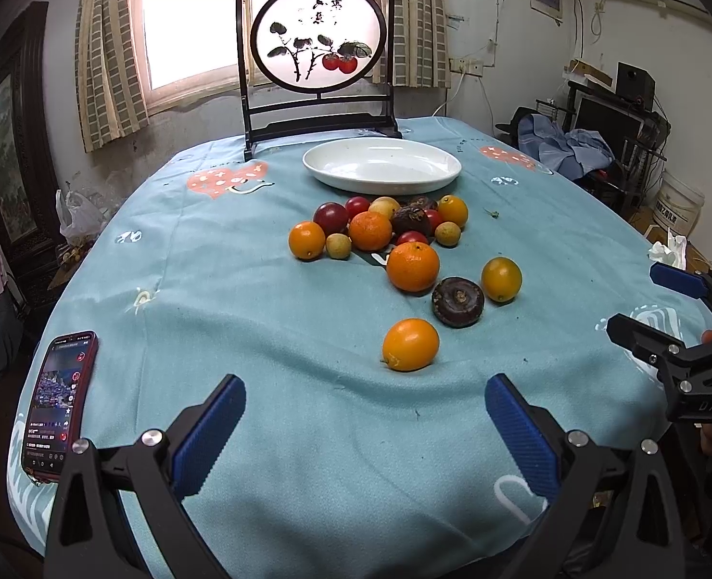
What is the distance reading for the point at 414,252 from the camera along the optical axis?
0.785 feet

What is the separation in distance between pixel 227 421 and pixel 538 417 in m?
0.103

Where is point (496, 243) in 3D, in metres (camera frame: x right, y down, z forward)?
(0.161, -0.053, 0.310)

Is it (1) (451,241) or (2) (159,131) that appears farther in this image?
(2) (159,131)

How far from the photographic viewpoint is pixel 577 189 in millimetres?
447

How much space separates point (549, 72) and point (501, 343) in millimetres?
1773

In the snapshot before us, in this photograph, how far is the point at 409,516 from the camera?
0.367 ft

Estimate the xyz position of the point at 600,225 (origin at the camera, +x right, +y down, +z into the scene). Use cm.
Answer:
(39.5, -10.6, 34.9)

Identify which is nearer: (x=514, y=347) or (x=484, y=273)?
(x=514, y=347)

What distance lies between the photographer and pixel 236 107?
3.296 feet

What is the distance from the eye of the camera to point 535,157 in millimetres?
1006

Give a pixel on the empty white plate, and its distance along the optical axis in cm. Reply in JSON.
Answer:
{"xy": [381, 167], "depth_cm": 47.8}

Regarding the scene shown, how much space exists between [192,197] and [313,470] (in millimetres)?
446

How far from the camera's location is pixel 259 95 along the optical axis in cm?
100.3

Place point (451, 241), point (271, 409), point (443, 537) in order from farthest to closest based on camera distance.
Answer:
point (451, 241), point (271, 409), point (443, 537)

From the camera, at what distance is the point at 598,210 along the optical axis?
0.388 meters

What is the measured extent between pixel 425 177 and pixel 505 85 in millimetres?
1313

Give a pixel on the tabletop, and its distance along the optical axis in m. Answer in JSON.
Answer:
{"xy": [220, 294], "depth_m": 0.256}

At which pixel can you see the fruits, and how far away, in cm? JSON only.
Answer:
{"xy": [413, 267], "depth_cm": 23.6}

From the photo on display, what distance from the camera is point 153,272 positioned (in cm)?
28.3
